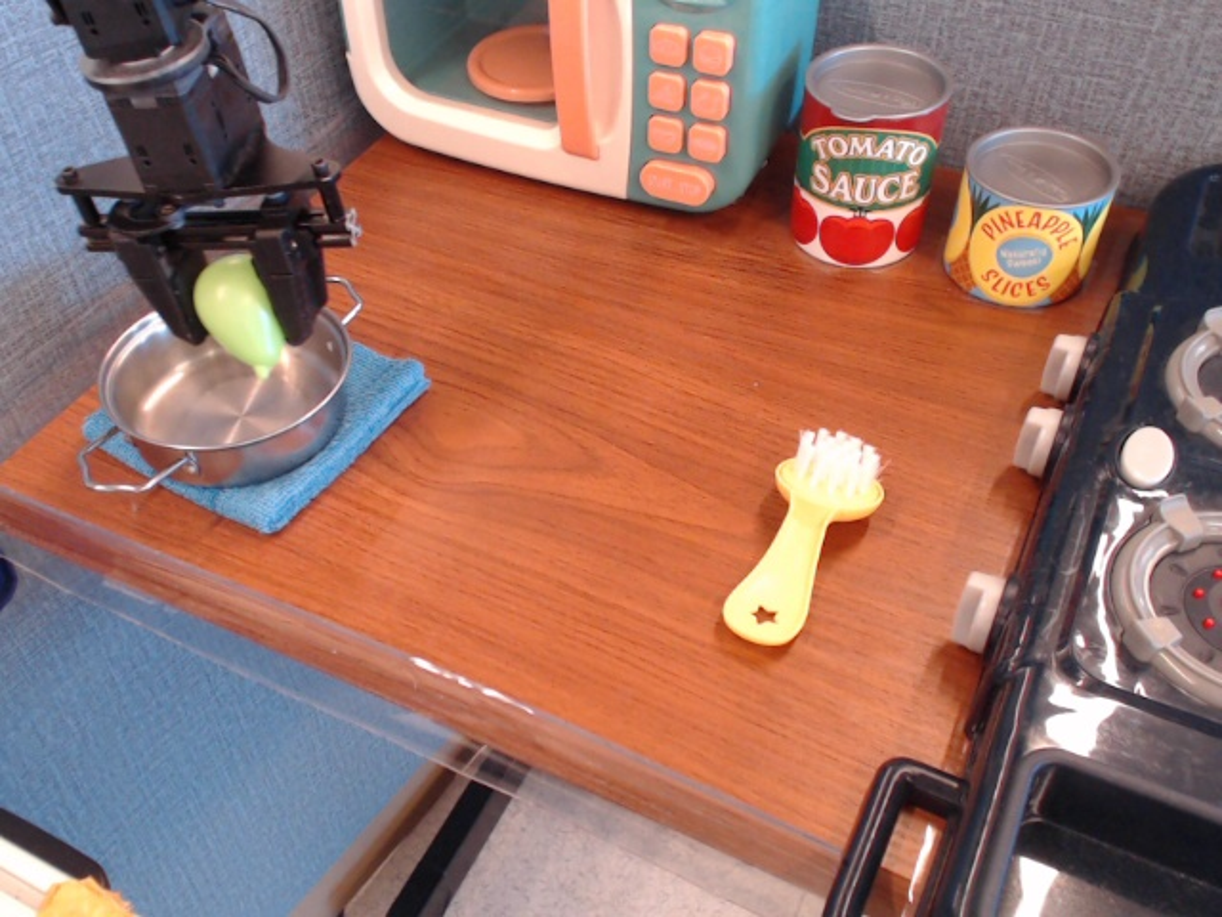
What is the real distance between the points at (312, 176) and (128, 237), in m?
0.071
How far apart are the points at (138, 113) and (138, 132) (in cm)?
0.7
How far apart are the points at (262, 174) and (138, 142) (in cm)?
3.9
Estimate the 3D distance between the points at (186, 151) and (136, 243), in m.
0.045
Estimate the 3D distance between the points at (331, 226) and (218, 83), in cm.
5.7
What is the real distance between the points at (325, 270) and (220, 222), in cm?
4.2
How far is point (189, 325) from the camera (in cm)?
43.2
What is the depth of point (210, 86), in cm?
37.7
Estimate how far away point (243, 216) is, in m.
0.408
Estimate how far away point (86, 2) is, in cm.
34.1
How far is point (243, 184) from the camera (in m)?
0.388
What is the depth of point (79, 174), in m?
0.404
